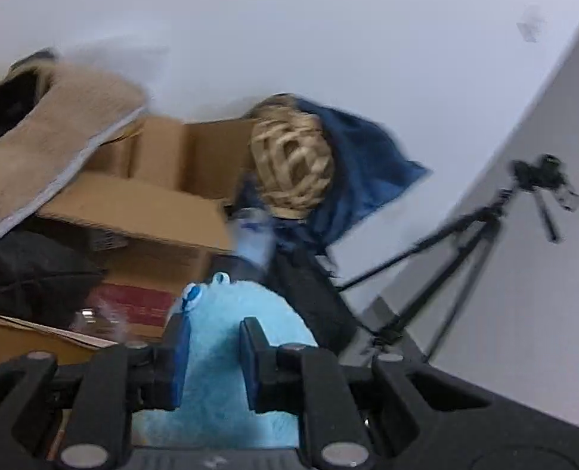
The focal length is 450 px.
I'd like the distance from the camera to the spot at pixel (562, 100).
(A) 836cm
(B) 1705cm
(C) 409cm
(D) 201cm
Answer:
D
Estimate depth: the spot at pixel (115, 126).
(A) 93cm
(B) 46cm
Answer:
B
depth from camera for the spot at pixel (195, 170)
(A) 32cm
(B) 46cm
(C) 65cm
(D) 94cm
Answer:
C
Given the spot at pixel (124, 363) and the spot at pixel (71, 67), return the one farther from the camera.
(A) the spot at pixel (124, 363)
(B) the spot at pixel (71, 67)
Answer:
B
Need depth of the spot at pixel (259, 230) from the camera.
(A) 31cm
(B) 212cm
(C) 58cm
(D) 111cm
Answer:
C
Depth reading at the spot at pixel (547, 327)?
(A) 186cm
(B) 26cm
(C) 97cm
(D) 51cm
Answer:
A
